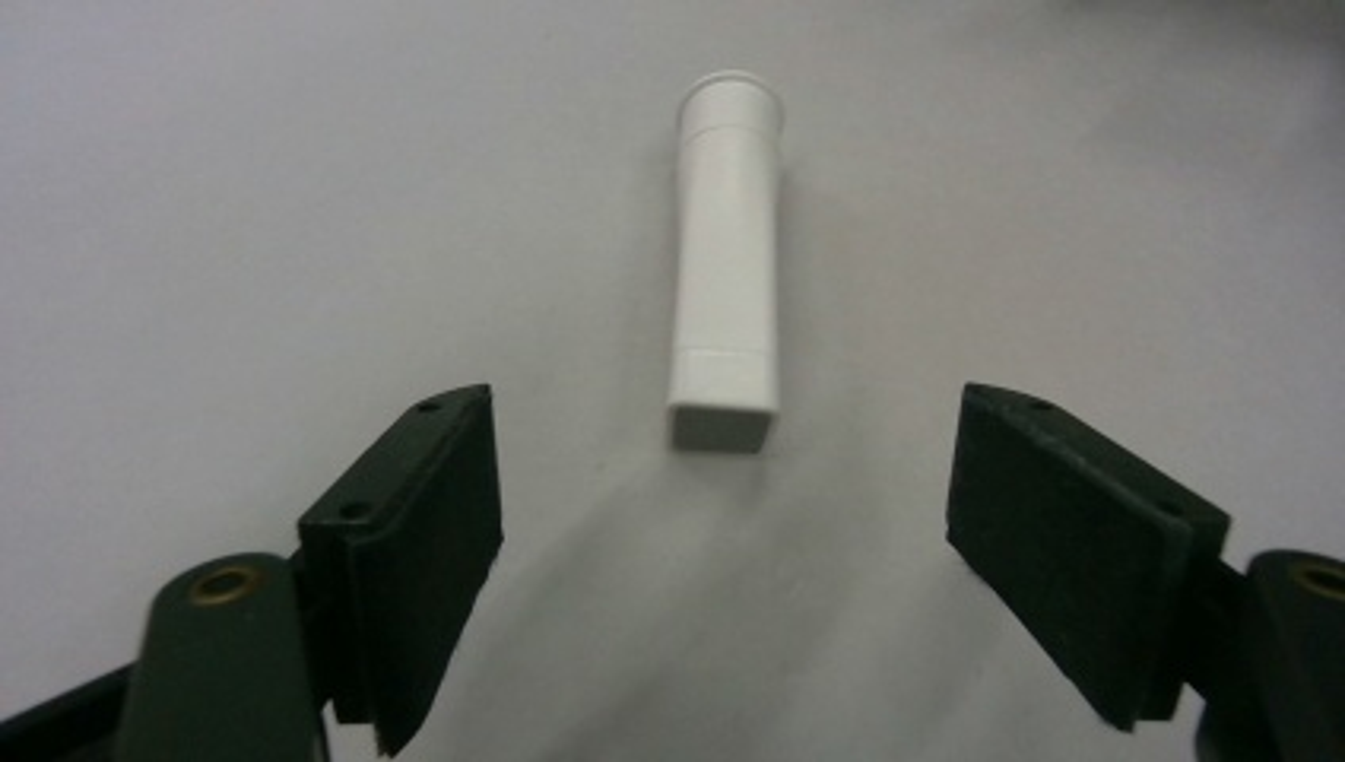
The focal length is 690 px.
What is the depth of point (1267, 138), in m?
0.20
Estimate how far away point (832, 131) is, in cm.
19.4
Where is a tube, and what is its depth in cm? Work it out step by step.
Position in the image: (728, 271)
Edge pixels: (681, 262), (777, 264)
Size in pixels = sqrt((777 - 681)**2 + (264 - 262)**2) = 96 px
Real size ~ 1.9 cm
Distance = focal length * real size / size in pixels = 690 * 1.9 / 96 = 13.7 cm
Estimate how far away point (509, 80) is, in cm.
20.0
